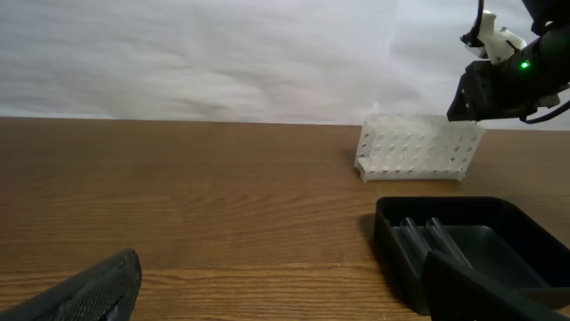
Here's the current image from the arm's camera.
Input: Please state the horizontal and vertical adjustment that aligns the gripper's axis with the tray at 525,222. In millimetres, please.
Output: right by 281 mm, down by 143 mm
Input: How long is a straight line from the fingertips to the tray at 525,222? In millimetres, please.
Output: 384 mm
